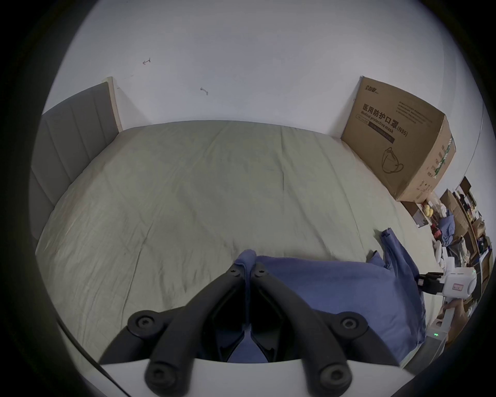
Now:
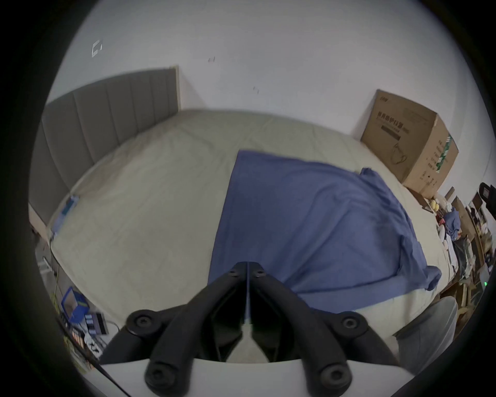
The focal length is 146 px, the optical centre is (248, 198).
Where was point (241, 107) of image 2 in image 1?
[189, 116]
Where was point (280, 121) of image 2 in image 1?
[235, 132]
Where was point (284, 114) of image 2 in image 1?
[244, 118]
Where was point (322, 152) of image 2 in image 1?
[293, 186]
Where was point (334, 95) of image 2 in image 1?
[307, 87]
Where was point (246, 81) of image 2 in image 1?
[191, 82]
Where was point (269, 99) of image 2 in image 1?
[222, 102]
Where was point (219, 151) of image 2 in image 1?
[133, 227]
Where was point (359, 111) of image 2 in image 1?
[339, 104]
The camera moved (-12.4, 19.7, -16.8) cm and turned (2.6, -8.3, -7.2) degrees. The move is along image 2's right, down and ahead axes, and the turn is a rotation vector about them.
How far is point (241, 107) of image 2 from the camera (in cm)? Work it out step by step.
Match in image 1: (189, 116)
Lens distortion: too large to triangulate
Depth ≈ 93.7 cm
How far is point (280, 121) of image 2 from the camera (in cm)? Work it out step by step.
Match in image 1: (235, 132)
Lens distortion: too large to triangulate
Depth ≈ 78.9 cm
